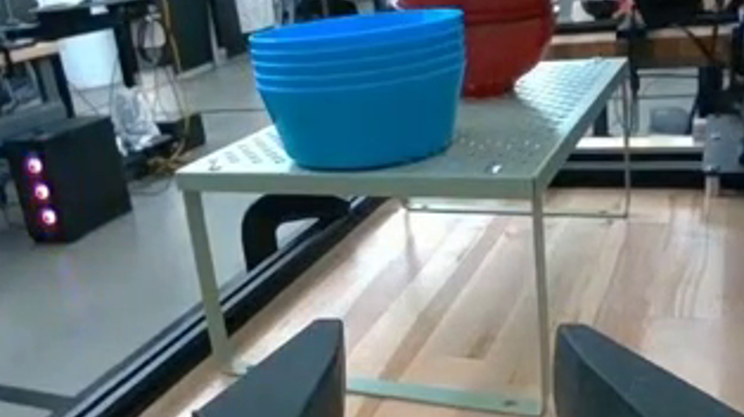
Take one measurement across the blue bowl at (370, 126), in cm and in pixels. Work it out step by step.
Actual size ≈ 10.0 cm
Opposite edges: (278, 130), (457, 110)
Apparent size = √((457 − 278)² + (130 − 110)²) = 180 px
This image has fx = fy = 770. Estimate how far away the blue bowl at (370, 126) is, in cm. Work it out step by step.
Distance = focal length × actual size ÷ apparent size = 770 × 10.0 ÷ 180 = 42.8 cm
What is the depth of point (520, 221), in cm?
70.5
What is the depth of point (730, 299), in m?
0.516
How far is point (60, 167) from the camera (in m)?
3.468
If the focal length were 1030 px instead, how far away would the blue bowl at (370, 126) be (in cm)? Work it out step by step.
Distance = focal length × actual size ÷ apparent size = 1030 × 10.0 ÷ 180 = 57.2 cm
